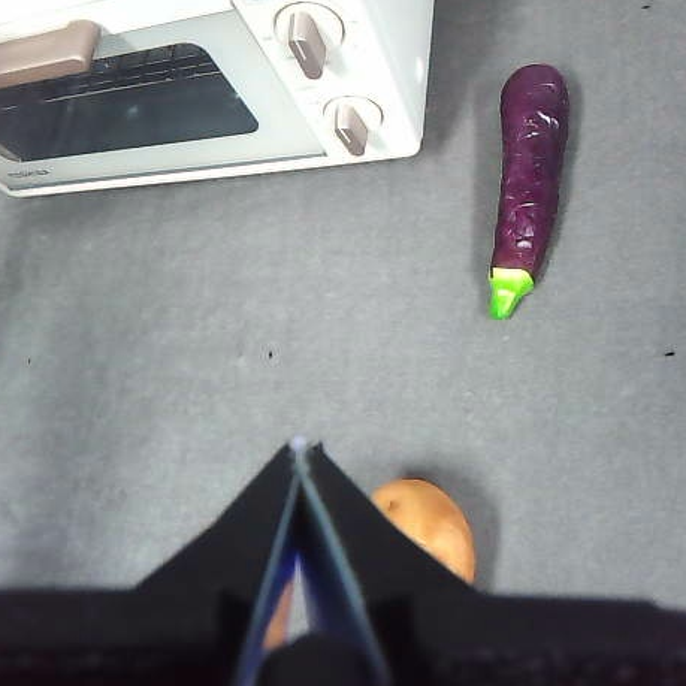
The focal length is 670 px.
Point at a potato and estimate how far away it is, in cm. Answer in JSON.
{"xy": [429, 525], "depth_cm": 35.3}
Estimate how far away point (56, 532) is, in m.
0.493
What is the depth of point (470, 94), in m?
0.490
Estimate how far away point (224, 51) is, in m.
0.380
